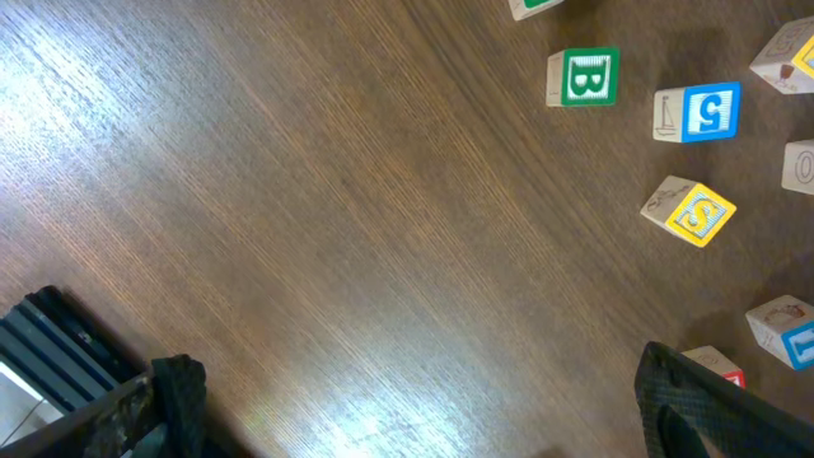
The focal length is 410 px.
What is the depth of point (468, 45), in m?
0.253
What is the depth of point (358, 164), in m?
0.276
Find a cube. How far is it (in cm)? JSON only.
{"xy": [781, 319], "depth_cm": 27.2}
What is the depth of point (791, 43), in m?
0.227
